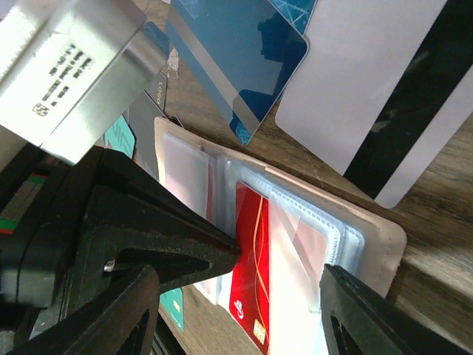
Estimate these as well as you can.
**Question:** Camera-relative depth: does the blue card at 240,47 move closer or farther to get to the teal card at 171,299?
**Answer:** Farther.

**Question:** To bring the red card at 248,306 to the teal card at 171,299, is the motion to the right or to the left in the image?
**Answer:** Left.

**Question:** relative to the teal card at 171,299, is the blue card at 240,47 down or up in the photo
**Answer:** Up.

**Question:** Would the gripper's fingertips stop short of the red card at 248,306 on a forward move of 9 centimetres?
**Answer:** No.

